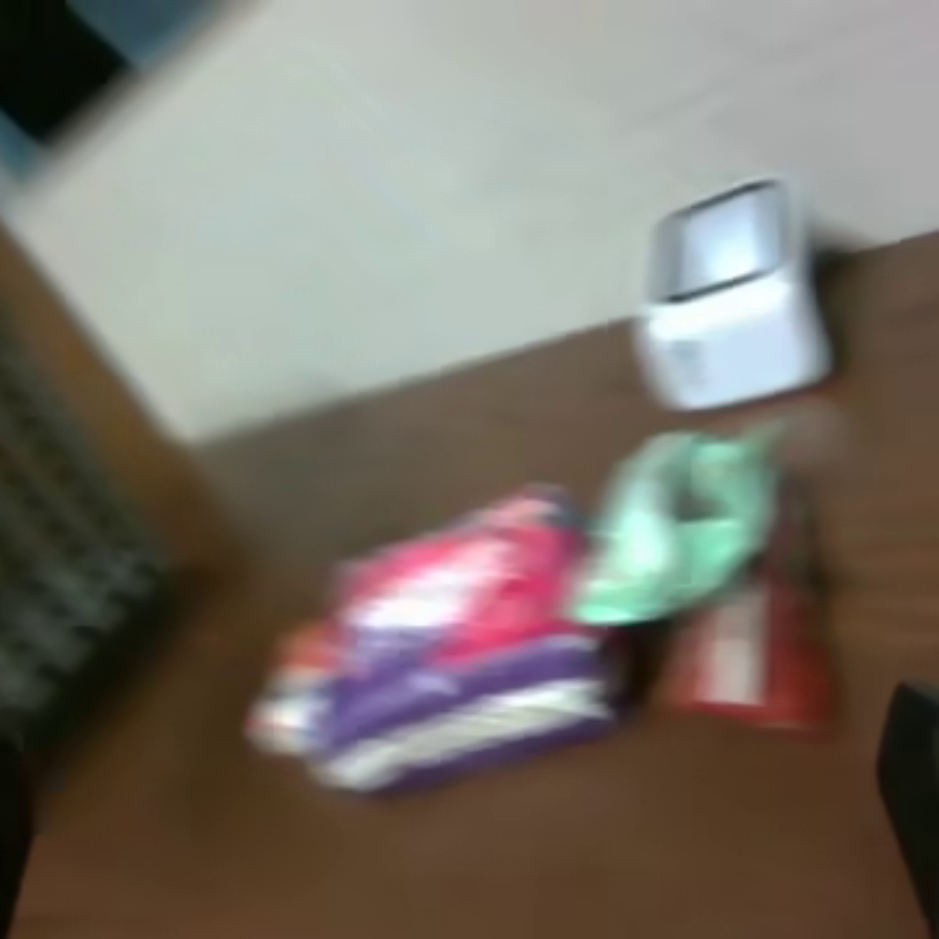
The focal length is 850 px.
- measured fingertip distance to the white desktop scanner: 0.42 meters
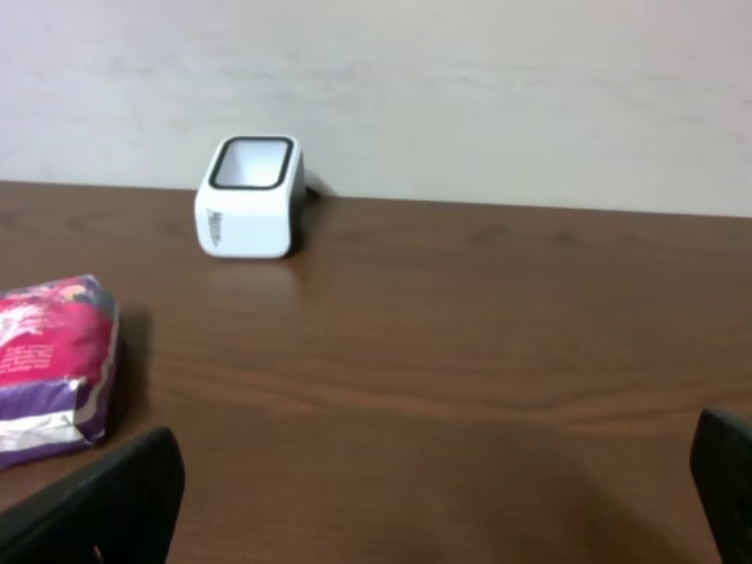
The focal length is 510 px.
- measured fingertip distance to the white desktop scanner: 0.42 meters
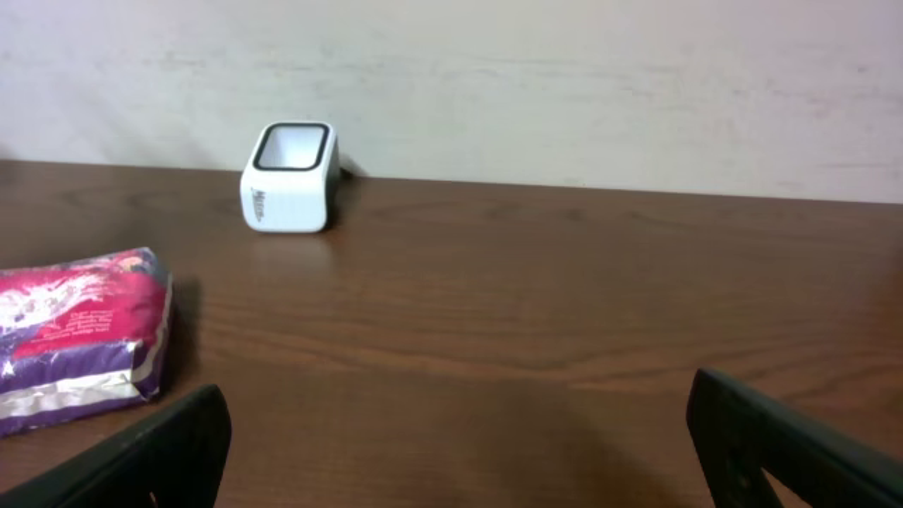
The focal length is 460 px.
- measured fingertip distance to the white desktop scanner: 0.42 meters
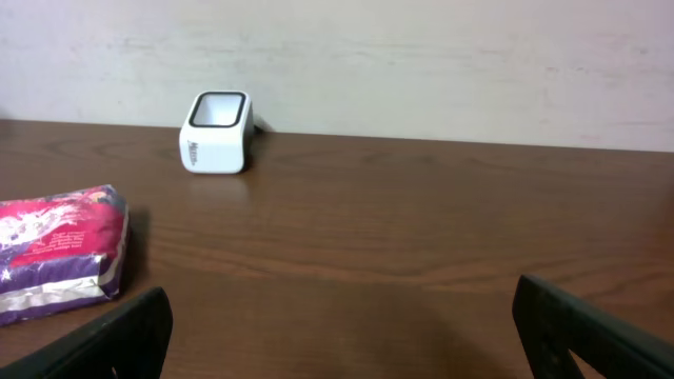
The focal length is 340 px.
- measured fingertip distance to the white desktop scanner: 0.42 meters
